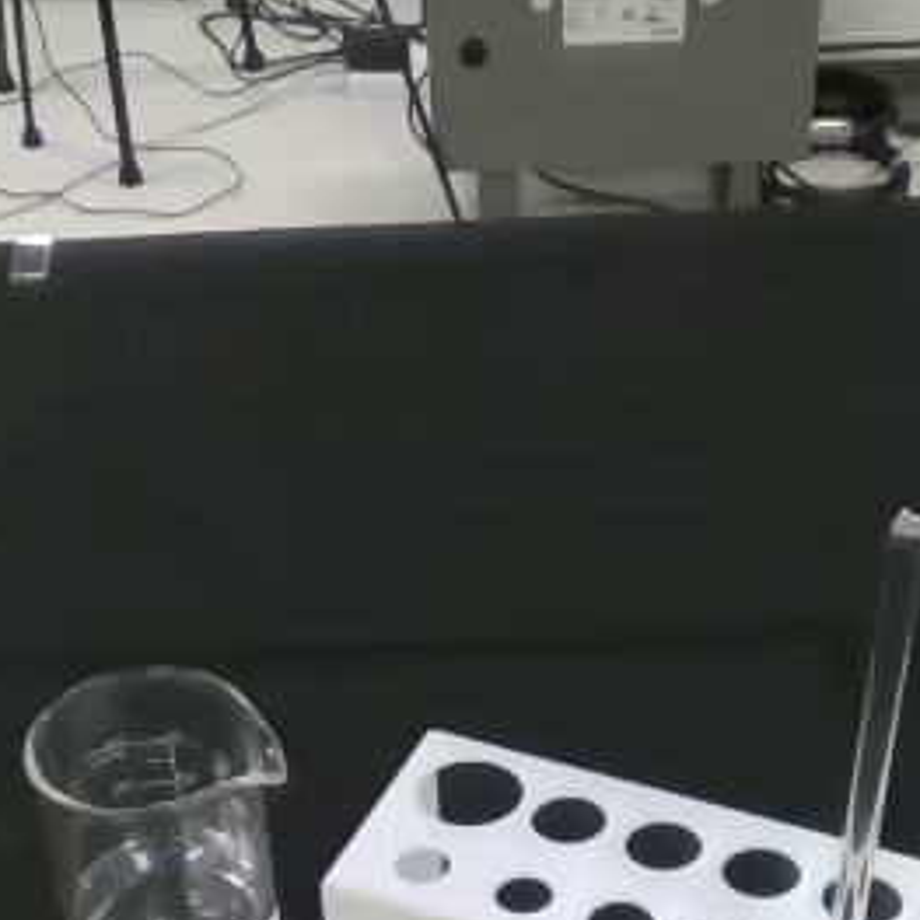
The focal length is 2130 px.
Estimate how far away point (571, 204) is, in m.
2.717
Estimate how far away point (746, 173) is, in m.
2.697
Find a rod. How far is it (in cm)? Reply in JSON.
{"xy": [907, 536], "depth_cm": 43.0}
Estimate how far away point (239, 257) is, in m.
1.047
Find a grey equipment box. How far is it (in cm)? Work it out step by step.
Position in the image: (617, 22)
Edge pixels: (428, 26), (816, 26)
Apparent size = 816 − 428 = 388 px
True size ≈ 44.4 cm
Distance = focal length × true size ÷ apparent size = 2130 × 44.4 ÷ 388 = 243.7 cm
